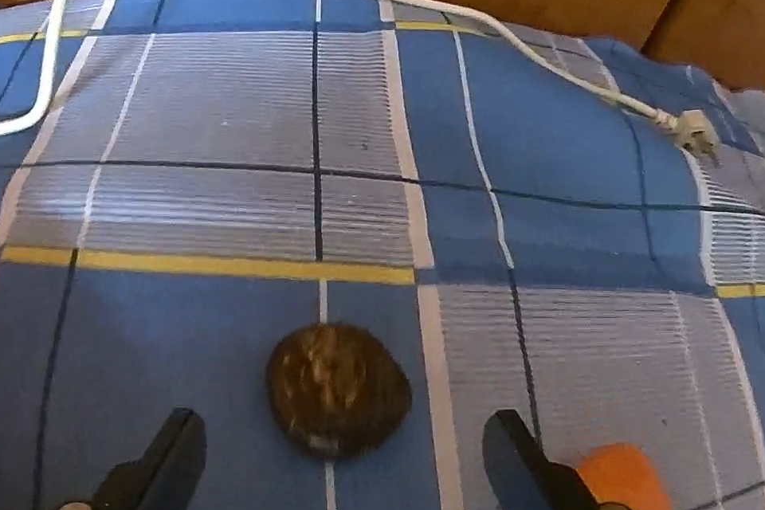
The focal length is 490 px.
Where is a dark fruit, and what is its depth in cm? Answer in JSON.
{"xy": [339, 403], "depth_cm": 13.8}
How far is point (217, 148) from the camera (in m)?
0.203
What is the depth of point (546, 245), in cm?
20.6
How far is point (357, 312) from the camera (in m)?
0.177
